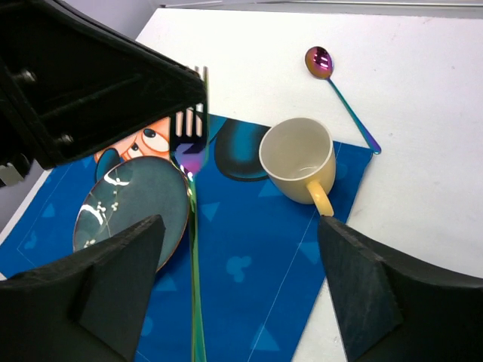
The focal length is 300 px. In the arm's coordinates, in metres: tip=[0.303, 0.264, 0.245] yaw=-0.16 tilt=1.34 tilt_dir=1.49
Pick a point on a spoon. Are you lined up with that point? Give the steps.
Spoon: at (319, 63)
Going straight down, the gripper lands at: (311, 283)
Gap right in the image ≈ 0.051 m
Gap up in the image ≈ 0.320 m
Image right, in the arm's axes = (cos(yaw), sin(yaw)) = (cos(-0.16), sin(-0.16)) = (0.987, -0.159)
Image up, in the arm's axes = (-sin(yaw), cos(yaw)) = (0.159, 0.987)
Move = gap right · image right + gap up · image up = 0.051 · (0.987, -0.159) + 0.320 · (0.159, 0.987) = (0.101, 0.308) m
New position = tip + move = (0.303, 0.264) + (0.101, 0.308) = (0.404, 0.572) m
Length of the move = √(0.101² + 0.308²) = 0.324 m
Lined up (within 0.02 m)? 0.324 ≥ 0.02, so no
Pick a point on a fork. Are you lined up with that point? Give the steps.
Fork: at (189, 130)
Going straight down, the gripper lands at: (311, 283)
Gap right in the image ≈ -0.027 m
Gap up in the image ≈ 0.055 m
Image right, in the arm's axes = (cos(yaw), sin(yaw)) = (cos(-0.16), sin(-0.16)) = (0.987, -0.159)
Image up, in the arm's axes = (-sin(yaw), cos(yaw)) = (0.159, 0.987)
Move = gap right · image right + gap up · image up = -0.027 · (0.987, -0.159) + 0.055 · (0.159, 0.987) = (-0.018, 0.059) m
New position = tip + move = (0.303, 0.264) + (-0.018, 0.059) = (0.285, 0.323) m
Length of the move = √((-0.018)² + 0.059²) = 0.062 m
Lined up (within 0.02 m)? 0.062 ≥ 0.02, so no
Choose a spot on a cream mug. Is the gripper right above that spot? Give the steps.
Cream mug: at (296, 152)
Going straight down, the gripper lands at: (311, 283)
Gap right in the image ≈ 0.005 m (measured in the arm's xy plane; from this camera angle, the point appears left of the landing spot)
Gap up in the image ≈ 0.152 m
Image right, in the arm's axes = (cos(yaw), sin(yaw)) = (cos(-0.16), sin(-0.16)) = (0.987, -0.159)
Image up, in the arm's axes = (-sin(yaw), cos(yaw)) = (0.159, 0.987)
Move = gap right · image right + gap up · image up = 0.005 · (0.987, -0.159) + 0.152 · (0.159, 0.987) = (0.029, 0.149) m
New position = tip + move = (0.303, 0.264) + (0.029, 0.149) = (0.332, 0.413) m
Length of the move = √(0.029² + 0.149²) = 0.152 m
Lined up (within 0.02 m)? 0.152 ≥ 0.02, so no
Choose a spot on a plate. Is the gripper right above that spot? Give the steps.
Plate: at (145, 186)
Going straight down, the gripper lands at: (311, 283)
Gap right in the image ≈ -0.253 m
Gap up in the image ≈ 0.165 m
Image right, in the arm's axes = (cos(yaw), sin(yaw)) = (cos(-0.16), sin(-0.16)) = (0.987, -0.159)
Image up, in the arm's axes = (-sin(yaw), cos(yaw)) = (0.159, 0.987)
Move = gap right · image right + gap up · image up = -0.253 · (0.987, -0.159) + 0.165 · (0.159, 0.987) = (-0.223, 0.203) m
New position = tip + move = (0.303, 0.264) + (-0.223, 0.203) = (0.080, 0.467) m
Length of the move = √((-0.223)² + 0.203²) = 0.302 m
Lined up (within 0.02 m)? 0.302 ≥ 0.02, so no
